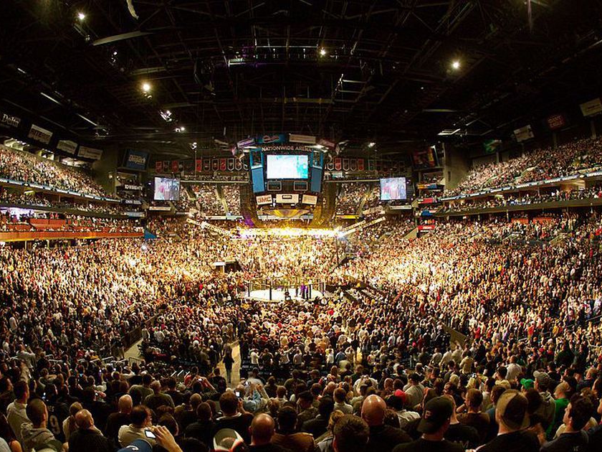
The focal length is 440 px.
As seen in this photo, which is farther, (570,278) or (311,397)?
(570,278)

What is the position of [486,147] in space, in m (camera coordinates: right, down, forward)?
(19.99, -8.51, 49.12)

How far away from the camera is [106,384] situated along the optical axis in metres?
8.63

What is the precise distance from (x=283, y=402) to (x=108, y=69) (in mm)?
21584

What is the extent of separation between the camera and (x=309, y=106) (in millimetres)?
32229

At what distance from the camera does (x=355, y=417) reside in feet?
8.70

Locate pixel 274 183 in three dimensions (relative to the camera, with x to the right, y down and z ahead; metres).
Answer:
(-2.10, -3.26, 33.62)

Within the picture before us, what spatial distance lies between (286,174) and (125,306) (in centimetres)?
1682

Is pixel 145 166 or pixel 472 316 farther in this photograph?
pixel 145 166

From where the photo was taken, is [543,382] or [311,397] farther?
[543,382]

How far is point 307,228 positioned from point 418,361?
44.0 m

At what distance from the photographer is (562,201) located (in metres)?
31.3

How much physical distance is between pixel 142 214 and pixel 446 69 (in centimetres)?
3616

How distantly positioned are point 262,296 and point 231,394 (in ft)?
89.6

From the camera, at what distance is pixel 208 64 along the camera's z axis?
76.7 feet

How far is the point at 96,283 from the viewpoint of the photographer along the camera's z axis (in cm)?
2250

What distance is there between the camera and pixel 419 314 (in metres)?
19.1

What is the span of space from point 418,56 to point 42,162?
3271 cm

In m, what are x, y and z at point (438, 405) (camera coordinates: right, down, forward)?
(0.81, 1.06, 2.65)

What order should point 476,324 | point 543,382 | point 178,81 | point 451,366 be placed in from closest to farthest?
point 543,382 < point 451,366 < point 476,324 < point 178,81

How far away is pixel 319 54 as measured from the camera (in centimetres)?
2154

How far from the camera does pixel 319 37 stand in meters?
21.8

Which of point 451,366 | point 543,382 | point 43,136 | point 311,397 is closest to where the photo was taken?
point 311,397
